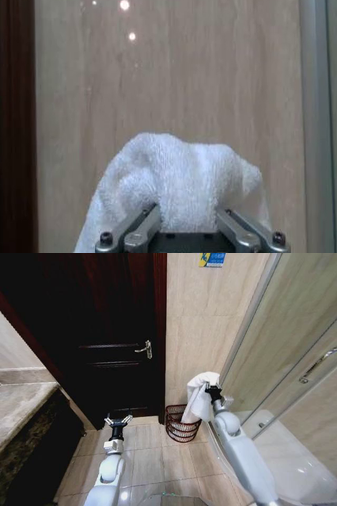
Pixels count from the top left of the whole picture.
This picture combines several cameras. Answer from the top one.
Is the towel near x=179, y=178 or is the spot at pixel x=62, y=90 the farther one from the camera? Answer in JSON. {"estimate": "spot at pixel x=62, y=90"}
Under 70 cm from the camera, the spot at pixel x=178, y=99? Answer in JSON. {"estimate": true}
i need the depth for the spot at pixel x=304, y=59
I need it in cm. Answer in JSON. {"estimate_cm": 41.9}
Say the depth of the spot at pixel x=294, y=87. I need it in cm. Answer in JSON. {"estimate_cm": 41.8}
